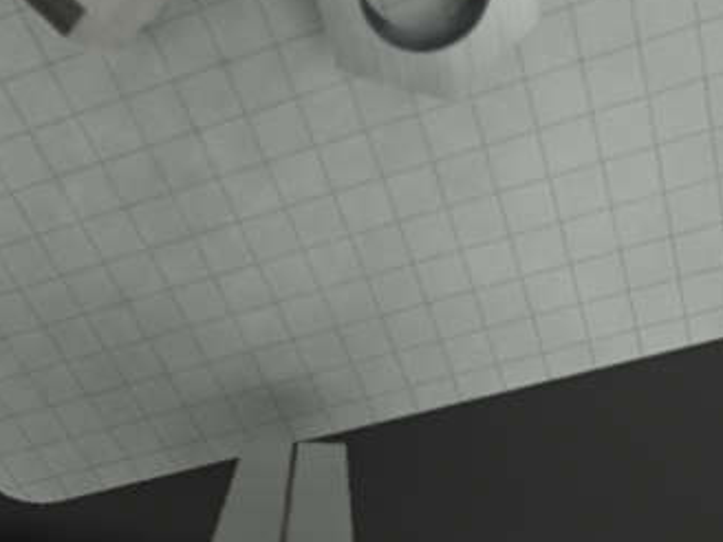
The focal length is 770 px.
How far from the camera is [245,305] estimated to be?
13.1 centimetres

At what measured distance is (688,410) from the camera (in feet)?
0.469

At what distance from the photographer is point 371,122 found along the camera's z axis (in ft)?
0.376

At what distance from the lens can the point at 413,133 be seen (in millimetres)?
115

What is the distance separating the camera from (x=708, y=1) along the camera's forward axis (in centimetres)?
10.5

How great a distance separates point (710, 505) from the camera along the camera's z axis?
0.509ft

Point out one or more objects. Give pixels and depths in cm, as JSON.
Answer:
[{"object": "nut", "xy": [472, 25], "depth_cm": 9.6}]

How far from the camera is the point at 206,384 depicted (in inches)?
5.51

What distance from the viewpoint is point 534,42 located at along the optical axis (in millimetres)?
108
